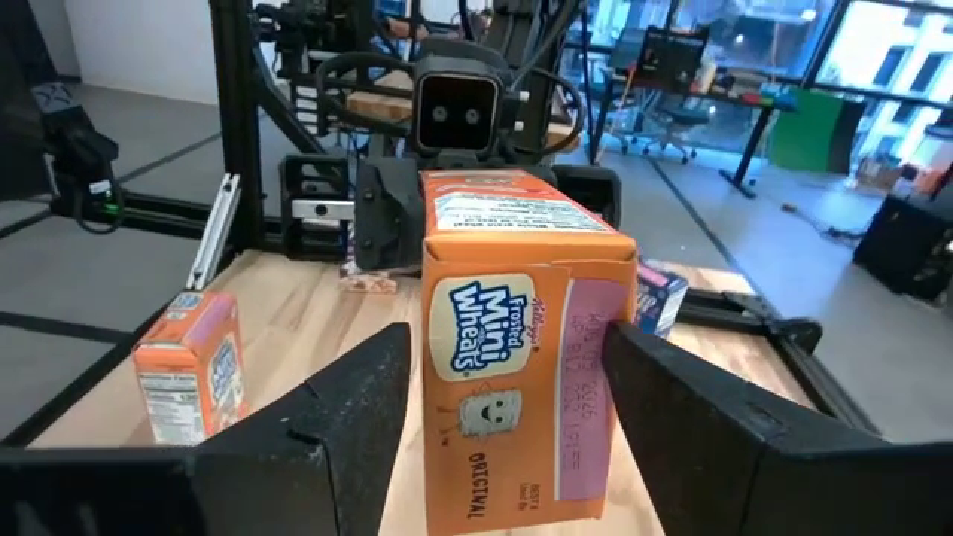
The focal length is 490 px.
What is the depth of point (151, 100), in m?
3.495
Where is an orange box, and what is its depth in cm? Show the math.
Location: (530, 280)
Opposite edges: (423, 352), (600, 351)
Size in the image = sqrt((600 - 423)**2 + (352 - 351)**2) = 177 px
True size ~ 4.0 cm
Distance from the camera = focal length * true size / size in the image = 490 * 4.0 / 177 = 11.1 cm
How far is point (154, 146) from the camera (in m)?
2.814
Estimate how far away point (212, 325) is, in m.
0.306
